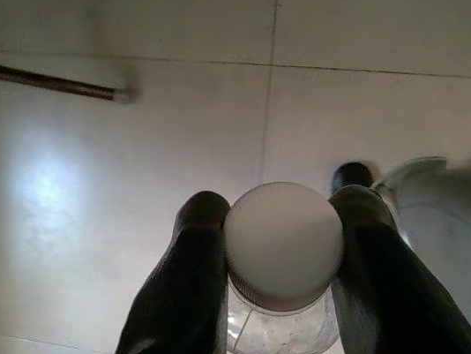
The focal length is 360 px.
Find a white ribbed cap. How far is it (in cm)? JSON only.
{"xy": [282, 229], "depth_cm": 8.2}
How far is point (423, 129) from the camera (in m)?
0.57
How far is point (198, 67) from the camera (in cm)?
61.3
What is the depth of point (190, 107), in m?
0.63
